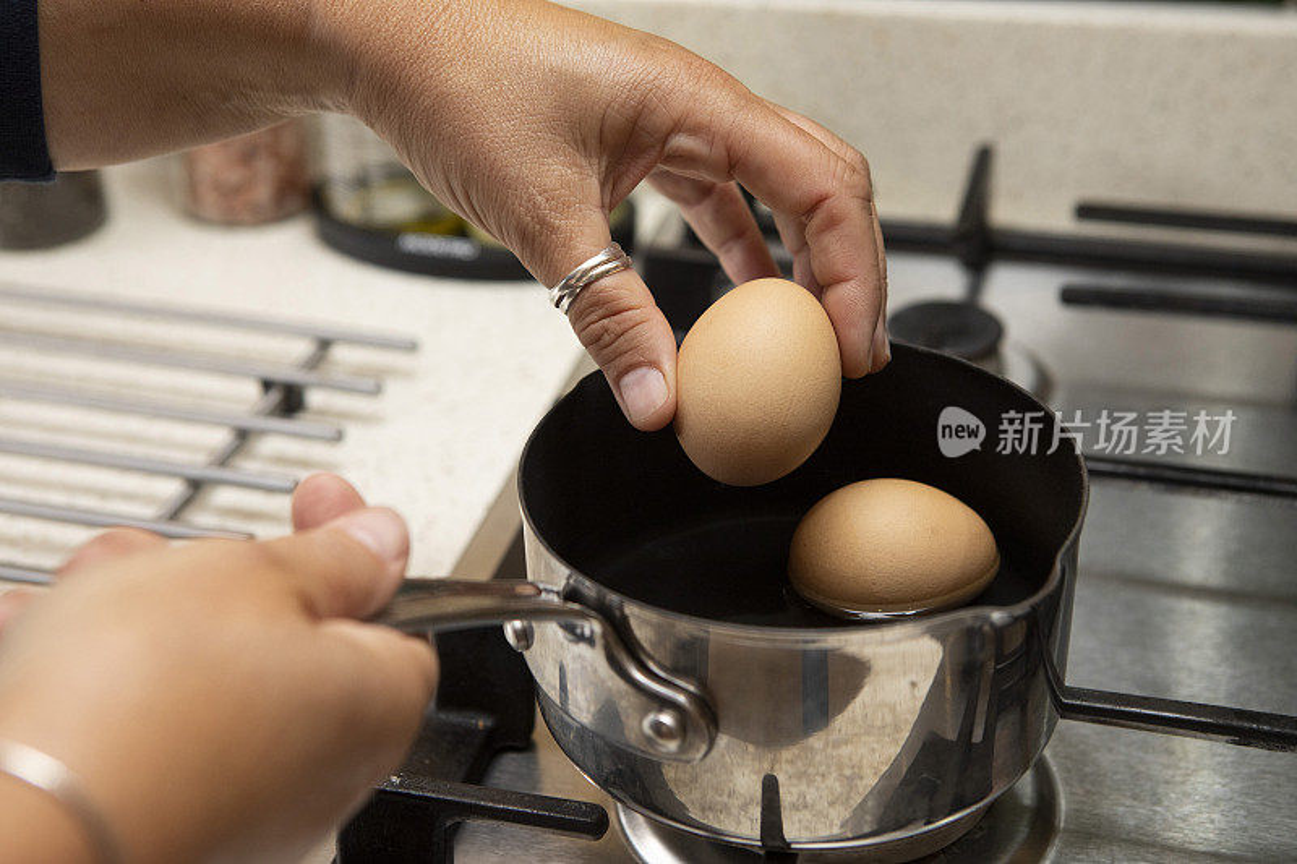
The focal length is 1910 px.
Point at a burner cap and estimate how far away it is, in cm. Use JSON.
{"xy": [949, 328], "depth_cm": 72.8}
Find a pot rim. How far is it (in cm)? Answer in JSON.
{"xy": [842, 629], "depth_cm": 45.0}
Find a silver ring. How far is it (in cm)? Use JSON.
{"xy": [589, 276], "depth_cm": 56.2}
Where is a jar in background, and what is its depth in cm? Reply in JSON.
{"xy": [248, 177], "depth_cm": 89.7}
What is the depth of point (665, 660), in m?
0.466
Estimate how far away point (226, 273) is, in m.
0.868
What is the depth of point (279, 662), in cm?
40.7
